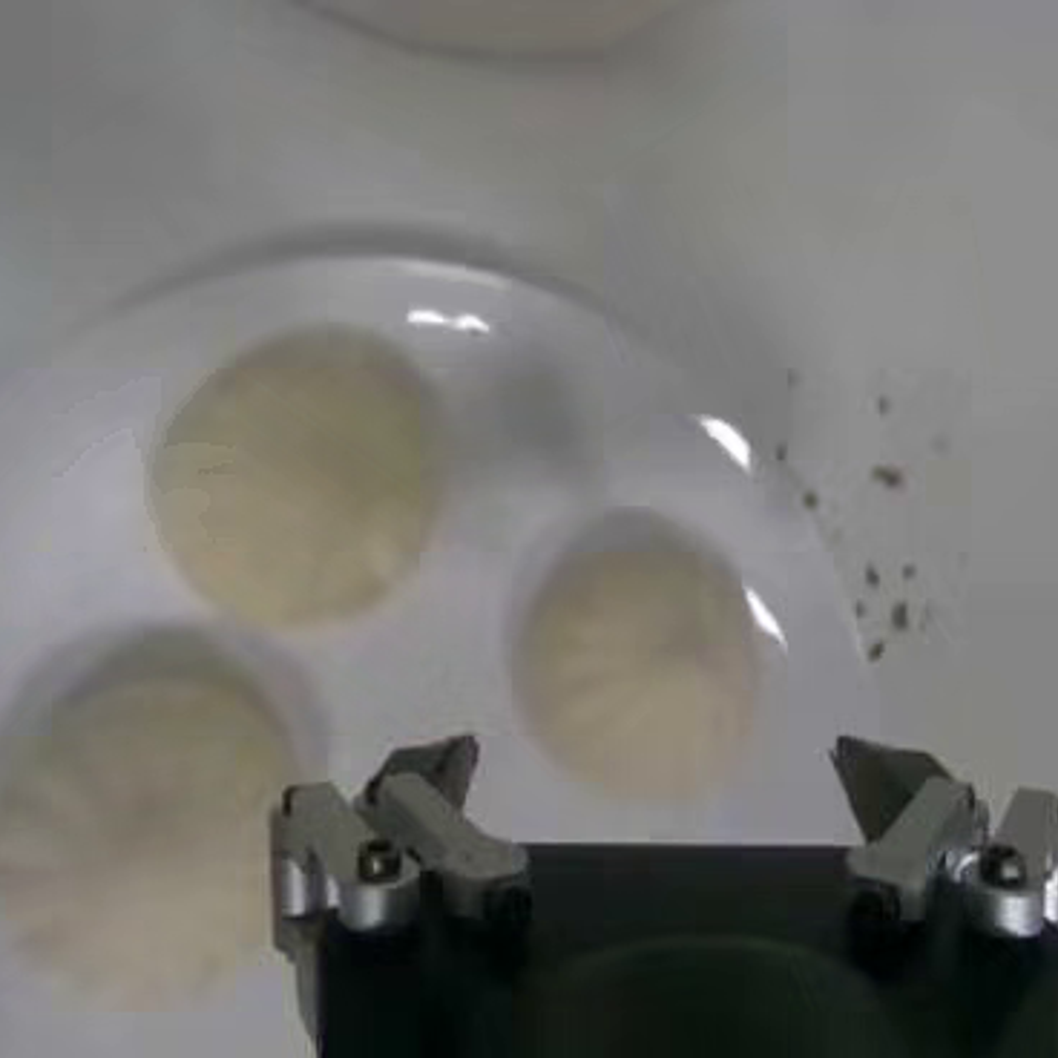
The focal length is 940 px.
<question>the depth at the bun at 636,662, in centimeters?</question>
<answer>roughly 31.6cm</answer>
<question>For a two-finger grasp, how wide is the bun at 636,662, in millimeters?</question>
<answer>roughly 84mm</answer>
